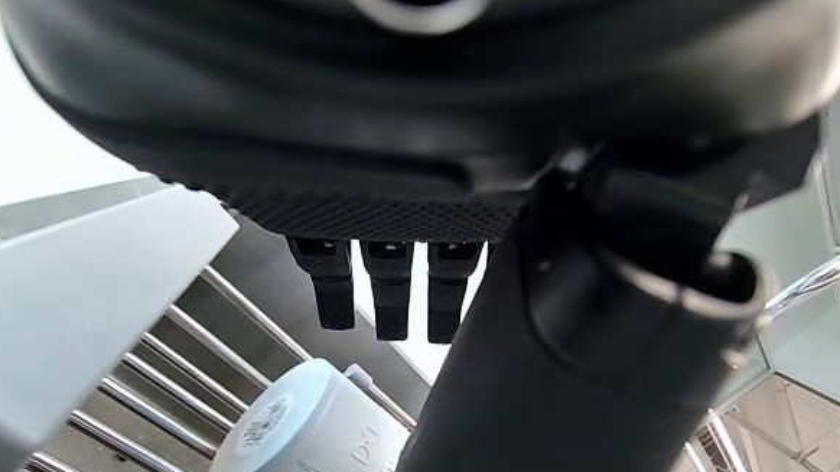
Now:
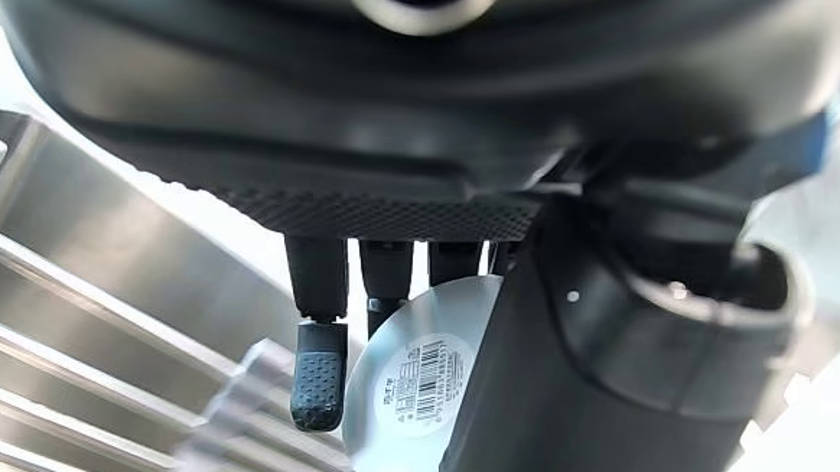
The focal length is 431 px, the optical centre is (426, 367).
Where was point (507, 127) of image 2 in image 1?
on the gripper
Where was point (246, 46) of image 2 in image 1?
on the gripper
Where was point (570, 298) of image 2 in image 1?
moved
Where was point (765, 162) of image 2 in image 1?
on the gripper
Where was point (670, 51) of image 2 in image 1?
on the gripper
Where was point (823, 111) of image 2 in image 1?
on the gripper
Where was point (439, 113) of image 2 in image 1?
on the gripper
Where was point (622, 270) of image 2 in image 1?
on the gripper
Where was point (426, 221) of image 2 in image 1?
on the gripper
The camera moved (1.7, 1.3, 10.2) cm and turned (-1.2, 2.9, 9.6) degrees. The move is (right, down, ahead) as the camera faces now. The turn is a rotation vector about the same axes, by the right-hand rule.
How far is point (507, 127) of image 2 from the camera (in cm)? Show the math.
Match in image 1: it moves with the camera, so can't triangulate
Depth by eye ≈ 4.3 cm
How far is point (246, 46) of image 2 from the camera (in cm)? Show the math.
Match in image 1: it moves with the camera, so can't triangulate
Depth by eye ≈ 3.8 cm
